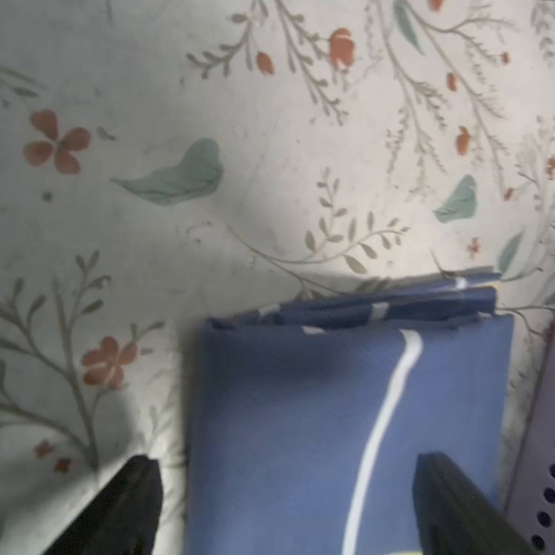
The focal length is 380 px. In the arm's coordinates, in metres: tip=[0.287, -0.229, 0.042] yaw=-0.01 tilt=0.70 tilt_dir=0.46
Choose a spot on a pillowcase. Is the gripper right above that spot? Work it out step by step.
Pillowcase: pixel (328, 418)
Where the gripper would land: (250, 440)
Gap right in the picture ≈ 0.026 m
Gap up in the picture ≈ -0.001 m
Picture right, in the arm's axes = (cos(yaw), sin(yaw)) = (cos(-0.01), sin(-0.01)) = (1.000, -0.010)
Picture up, in the arm's axes = (-sin(yaw), cos(yaw)) = (0.010, 1.000)
Move = gap right × picture right + gap up × picture up = 0.026 × (1.000, -0.010) + (-0.001) × (0.010, 1.000) = (0.026, -0.001) m
Target = tip + move = (0.287, -0.229) + (0.026, -0.001) = (0.313, -0.230) m
Length of the move = √(0.026² + (-0.001)²) = 0.026 m
Lined up (within 0.02 m)? 0.026 ≥ 0.02, so no
